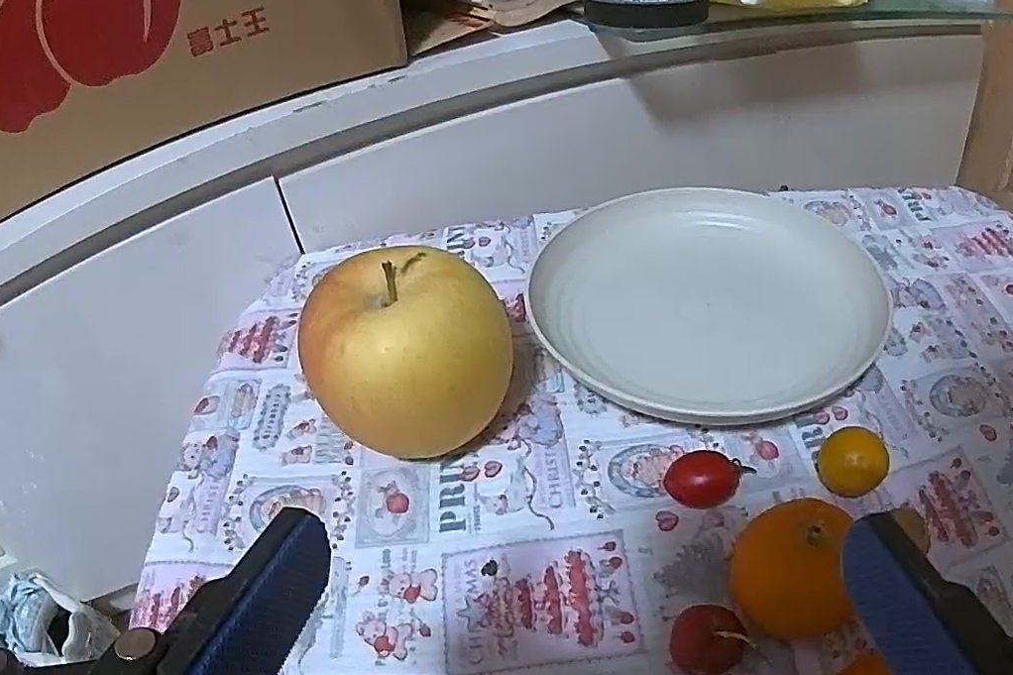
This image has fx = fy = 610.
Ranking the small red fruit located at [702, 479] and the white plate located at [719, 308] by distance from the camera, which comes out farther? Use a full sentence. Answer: Given the small red fruit located at [702, 479] and the white plate located at [719, 308], the farther one from the lens is the white plate.
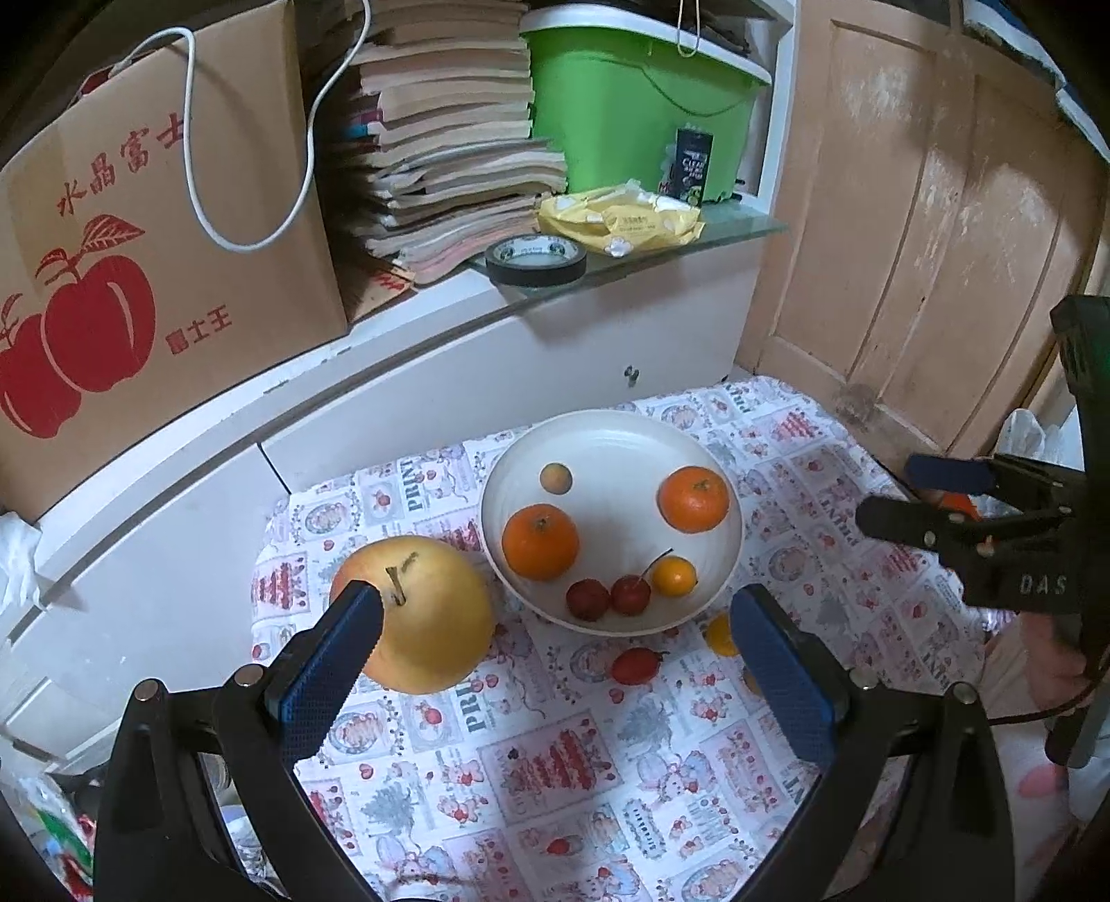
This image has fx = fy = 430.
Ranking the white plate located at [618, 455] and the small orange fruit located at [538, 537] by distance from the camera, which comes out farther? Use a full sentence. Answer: Given the white plate located at [618, 455] and the small orange fruit located at [538, 537], the farther one from the lens is the white plate.
